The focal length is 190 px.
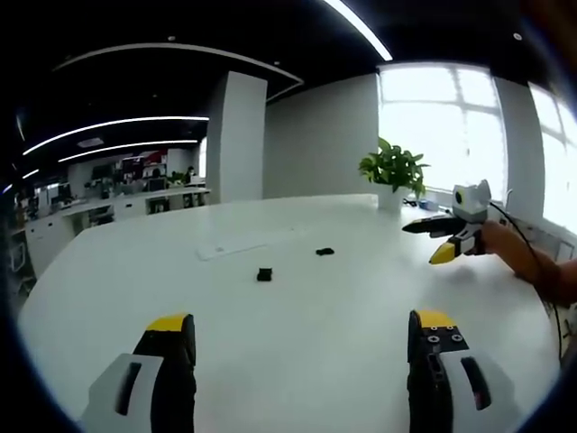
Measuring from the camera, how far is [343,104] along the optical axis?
7.620 feet

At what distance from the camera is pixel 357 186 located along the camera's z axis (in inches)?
95.46

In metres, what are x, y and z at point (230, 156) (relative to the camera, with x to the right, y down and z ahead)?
(-0.890, -0.938, 2.311)

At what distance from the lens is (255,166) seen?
261.2 centimetres

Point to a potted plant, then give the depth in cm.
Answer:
(393, 170), 76.4 cm

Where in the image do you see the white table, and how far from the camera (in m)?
(297, 298), 0.213 m

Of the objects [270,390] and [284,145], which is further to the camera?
[284,145]

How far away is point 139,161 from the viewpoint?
347.7 cm

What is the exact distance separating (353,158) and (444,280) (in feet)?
7.99

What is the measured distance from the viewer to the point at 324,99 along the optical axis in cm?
251.0

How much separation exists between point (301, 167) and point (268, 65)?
1.78 metres

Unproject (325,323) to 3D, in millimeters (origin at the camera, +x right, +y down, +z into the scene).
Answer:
(28, 96, 171)

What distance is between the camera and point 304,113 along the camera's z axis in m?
2.81

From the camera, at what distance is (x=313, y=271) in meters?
0.28

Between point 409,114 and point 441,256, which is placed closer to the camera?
point 441,256

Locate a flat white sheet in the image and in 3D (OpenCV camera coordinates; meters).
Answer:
(230, 248), at (-0.127, 0.041, 0.347)

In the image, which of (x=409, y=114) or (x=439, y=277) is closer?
(x=439, y=277)

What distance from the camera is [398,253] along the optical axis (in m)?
0.34

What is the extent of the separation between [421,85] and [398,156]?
1.97 meters

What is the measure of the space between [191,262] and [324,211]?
55.0cm
